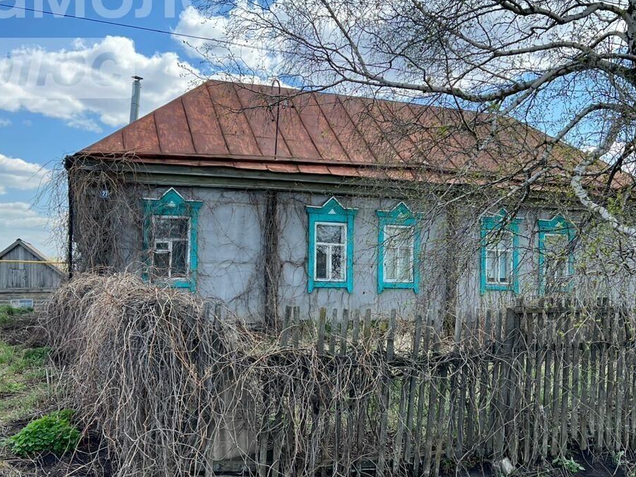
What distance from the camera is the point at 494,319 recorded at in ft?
14.9

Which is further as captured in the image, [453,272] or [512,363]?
[453,272]

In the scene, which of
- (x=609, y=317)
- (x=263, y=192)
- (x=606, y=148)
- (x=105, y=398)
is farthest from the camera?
(x=263, y=192)

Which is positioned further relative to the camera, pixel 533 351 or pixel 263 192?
pixel 263 192

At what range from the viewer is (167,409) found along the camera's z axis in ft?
12.0

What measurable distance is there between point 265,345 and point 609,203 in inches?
138

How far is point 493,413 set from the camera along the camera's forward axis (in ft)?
14.3

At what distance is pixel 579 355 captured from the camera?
4.59m

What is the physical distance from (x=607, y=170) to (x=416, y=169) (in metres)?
2.25

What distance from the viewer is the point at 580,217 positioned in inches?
218

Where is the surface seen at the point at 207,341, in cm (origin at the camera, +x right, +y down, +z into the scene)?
(-81, 76, 377)

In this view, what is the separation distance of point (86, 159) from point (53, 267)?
8.90 m

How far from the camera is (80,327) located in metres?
5.87

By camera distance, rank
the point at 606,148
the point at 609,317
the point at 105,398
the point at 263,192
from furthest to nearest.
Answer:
the point at 263,192 > the point at 606,148 > the point at 609,317 > the point at 105,398

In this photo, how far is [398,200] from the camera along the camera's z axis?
826cm

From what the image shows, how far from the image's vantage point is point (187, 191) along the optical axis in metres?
11.1

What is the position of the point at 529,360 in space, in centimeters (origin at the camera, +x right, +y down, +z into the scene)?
(184, 106, 440)

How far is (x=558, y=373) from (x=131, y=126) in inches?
393

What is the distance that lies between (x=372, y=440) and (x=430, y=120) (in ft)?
13.9

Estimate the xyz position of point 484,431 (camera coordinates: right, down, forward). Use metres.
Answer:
(1.44, 1.67, 4.33)

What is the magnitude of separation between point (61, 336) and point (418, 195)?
19.2ft

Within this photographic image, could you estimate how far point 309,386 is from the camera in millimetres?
3858

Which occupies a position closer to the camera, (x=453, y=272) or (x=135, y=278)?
(x=135, y=278)
